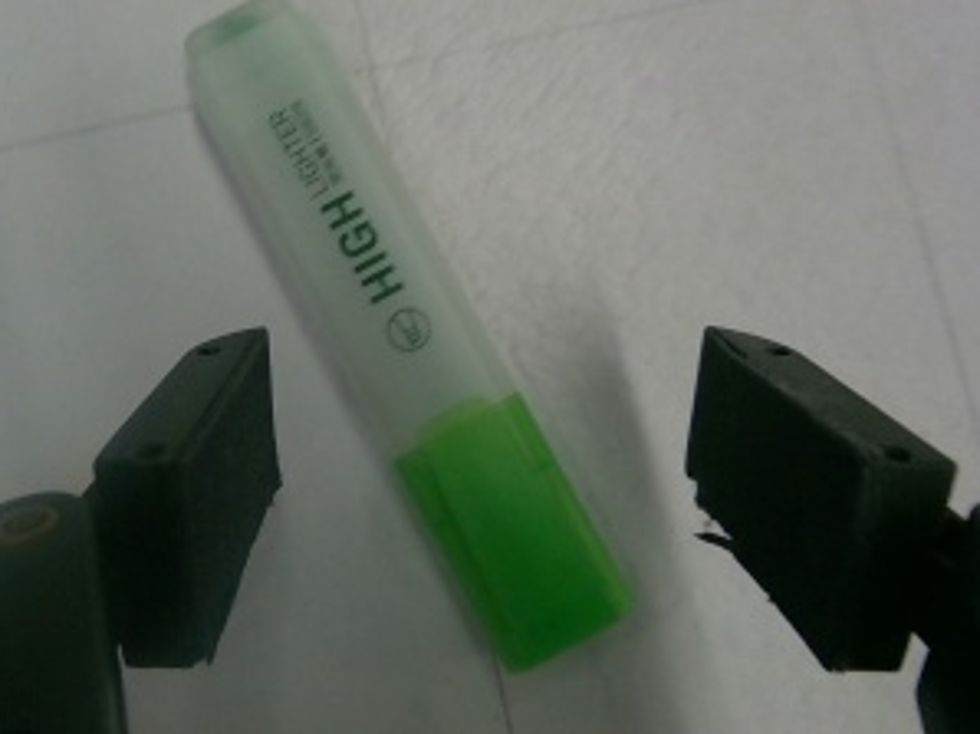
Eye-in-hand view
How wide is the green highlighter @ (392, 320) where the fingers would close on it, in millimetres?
roughly 24 mm
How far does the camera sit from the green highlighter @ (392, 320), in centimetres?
roughly 11.5 cm
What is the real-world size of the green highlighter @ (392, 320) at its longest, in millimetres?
roughly 118 mm
